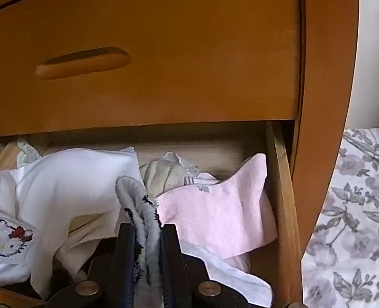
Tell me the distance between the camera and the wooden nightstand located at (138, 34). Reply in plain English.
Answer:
The wooden nightstand located at (138, 34) sits about 21.8 centimetres away.
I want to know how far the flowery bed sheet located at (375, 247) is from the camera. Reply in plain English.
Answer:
I'd say 41.0 centimetres.
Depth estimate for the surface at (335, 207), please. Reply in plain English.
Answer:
I'd say 48.7 centimetres.
